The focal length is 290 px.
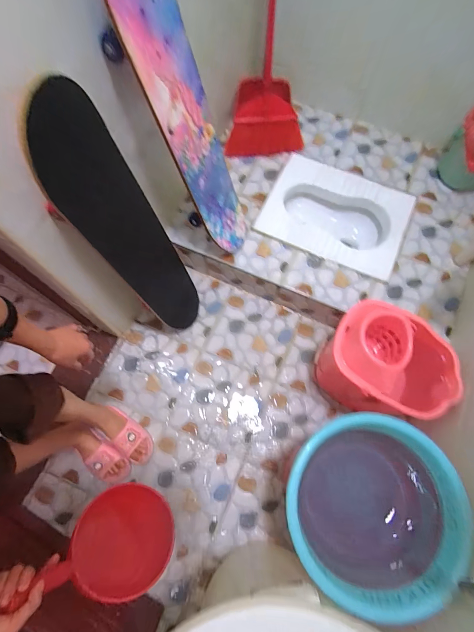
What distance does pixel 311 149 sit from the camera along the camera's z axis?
4.049 ft

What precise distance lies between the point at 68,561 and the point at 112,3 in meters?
1.007

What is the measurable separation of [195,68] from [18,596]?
43.63 inches

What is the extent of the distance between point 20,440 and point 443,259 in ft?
4.653

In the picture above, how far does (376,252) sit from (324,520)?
89.4 centimetres

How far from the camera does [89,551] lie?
0.506m

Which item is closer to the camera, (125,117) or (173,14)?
(173,14)

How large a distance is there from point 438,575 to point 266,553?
0.464 metres

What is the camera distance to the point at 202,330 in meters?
1.128

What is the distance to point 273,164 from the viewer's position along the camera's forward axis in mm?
1232

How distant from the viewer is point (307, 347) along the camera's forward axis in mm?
1118

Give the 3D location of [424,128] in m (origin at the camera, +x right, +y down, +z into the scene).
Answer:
(0.813, -0.798, 1.372)

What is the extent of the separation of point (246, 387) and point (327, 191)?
2.803ft

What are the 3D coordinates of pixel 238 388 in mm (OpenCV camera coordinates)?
(3, 281, 1055)

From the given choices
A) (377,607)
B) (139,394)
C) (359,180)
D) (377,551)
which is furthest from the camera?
(359,180)

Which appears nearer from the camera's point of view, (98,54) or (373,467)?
(98,54)

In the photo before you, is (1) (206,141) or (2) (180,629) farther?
(1) (206,141)

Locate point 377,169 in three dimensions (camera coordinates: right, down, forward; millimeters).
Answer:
(557, -573, 1238)

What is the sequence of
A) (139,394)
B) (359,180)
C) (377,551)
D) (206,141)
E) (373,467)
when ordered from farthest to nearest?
(359,180)
(139,394)
(206,141)
(373,467)
(377,551)

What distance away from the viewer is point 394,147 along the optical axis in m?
1.269

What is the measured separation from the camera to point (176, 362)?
108.0 cm

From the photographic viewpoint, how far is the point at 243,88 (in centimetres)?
124.8

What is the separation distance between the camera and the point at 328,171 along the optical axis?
4.090ft
